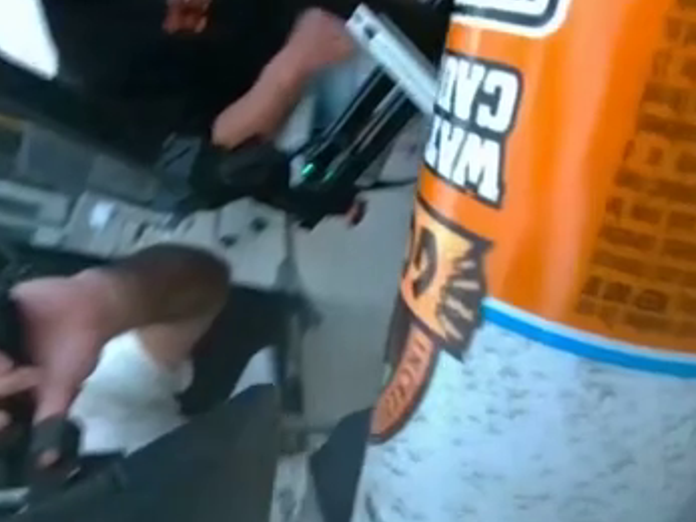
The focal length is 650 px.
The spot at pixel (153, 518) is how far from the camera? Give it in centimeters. 6.7 cm.
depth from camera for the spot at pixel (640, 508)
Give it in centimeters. 7.2 cm.
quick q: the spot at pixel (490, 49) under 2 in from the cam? No.
